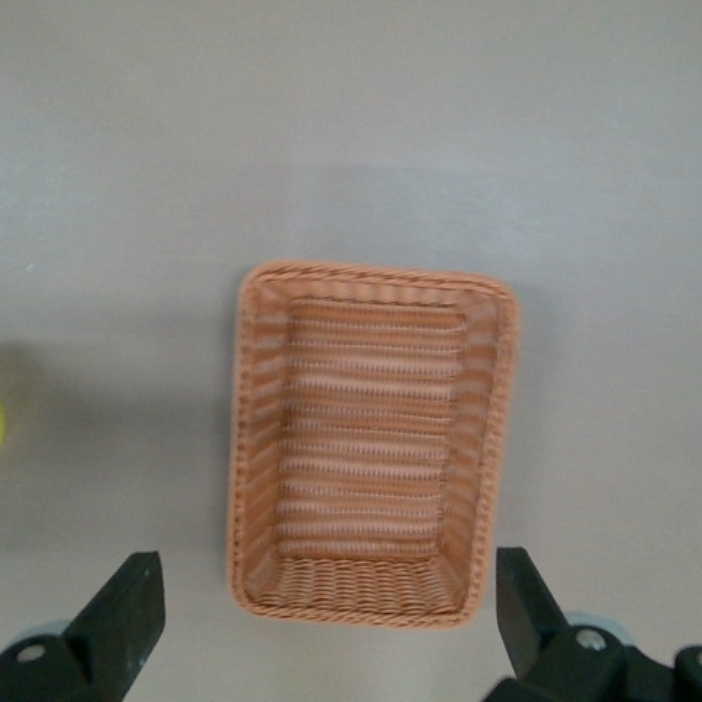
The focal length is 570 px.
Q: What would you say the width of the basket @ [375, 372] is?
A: The basket @ [375, 372] is roughly 24.2cm across.
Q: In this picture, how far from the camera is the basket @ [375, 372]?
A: Seen from the camera, the basket @ [375, 372] lies at a depth of 55.0cm.
